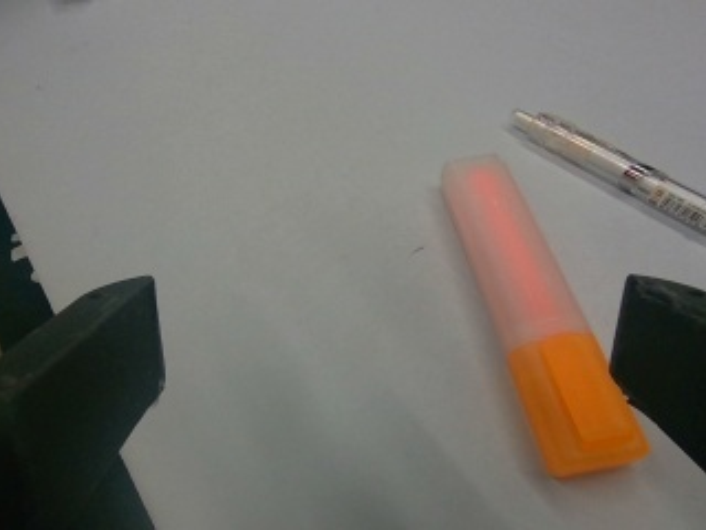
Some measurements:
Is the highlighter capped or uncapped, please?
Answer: The highlighter is capped.
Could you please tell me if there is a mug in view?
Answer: No, there isn't.
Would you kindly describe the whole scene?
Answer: An orange highlighter with a frosted, pinkish body lies on a plain light grey surface, with a slim clear pen partly in view at the right. Two dark gripper fingers reach in from the left and right edges. A dark green object is also partly visible at the left edge.
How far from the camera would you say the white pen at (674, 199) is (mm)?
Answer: It's 182 mm away.
